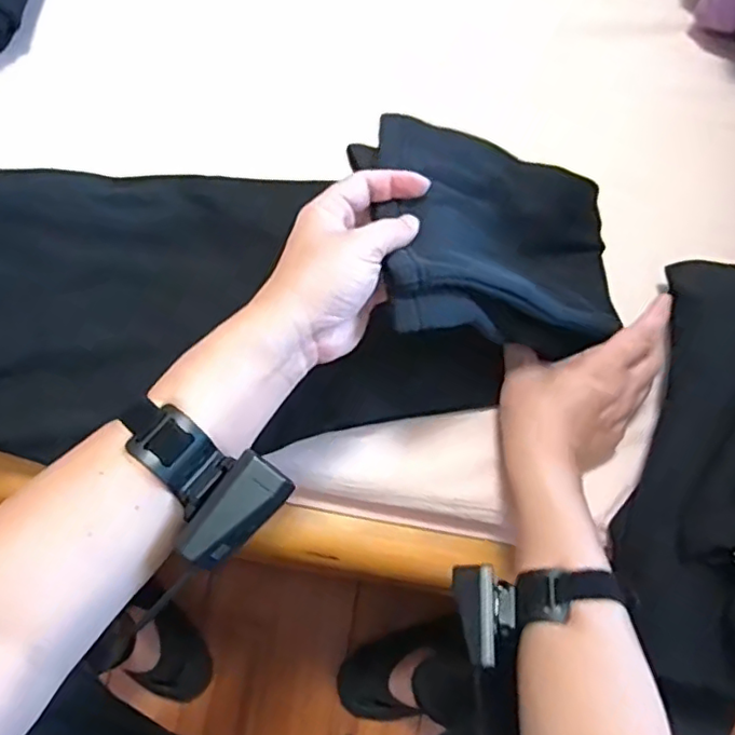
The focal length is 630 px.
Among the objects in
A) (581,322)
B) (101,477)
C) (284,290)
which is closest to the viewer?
(101,477)

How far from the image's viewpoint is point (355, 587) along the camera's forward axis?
1.01 meters

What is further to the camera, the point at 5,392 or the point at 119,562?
the point at 5,392

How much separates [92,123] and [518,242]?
1.566 ft

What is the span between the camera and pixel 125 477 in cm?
33.3

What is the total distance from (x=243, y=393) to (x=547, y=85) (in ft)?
1.76

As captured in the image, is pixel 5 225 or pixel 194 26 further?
pixel 194 26

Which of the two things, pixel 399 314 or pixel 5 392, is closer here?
pixel 399 314

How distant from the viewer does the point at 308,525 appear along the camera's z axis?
1.753 ft

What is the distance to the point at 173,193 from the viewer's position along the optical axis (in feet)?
1.82

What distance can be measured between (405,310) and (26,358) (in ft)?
1.06

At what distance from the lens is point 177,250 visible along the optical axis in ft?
1.78

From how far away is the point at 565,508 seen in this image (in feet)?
1.44

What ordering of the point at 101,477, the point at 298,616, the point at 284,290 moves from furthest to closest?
the point at 298,616 → the point at 284,290 → the point at 101,477

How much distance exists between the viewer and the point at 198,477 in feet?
1.15

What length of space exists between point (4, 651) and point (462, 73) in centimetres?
68.3

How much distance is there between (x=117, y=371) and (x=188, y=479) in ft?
0.75

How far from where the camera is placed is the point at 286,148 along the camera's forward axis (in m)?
0.73

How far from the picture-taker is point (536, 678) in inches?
15.41

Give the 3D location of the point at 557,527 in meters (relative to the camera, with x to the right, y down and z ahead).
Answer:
(0.128, 0.111, 0.434)

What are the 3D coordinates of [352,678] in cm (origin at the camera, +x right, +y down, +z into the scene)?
(-2.5, 47.2, 92.5)

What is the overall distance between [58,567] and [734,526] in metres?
0.43

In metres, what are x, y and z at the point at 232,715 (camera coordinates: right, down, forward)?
(-0.205, 0.525, 0.905)
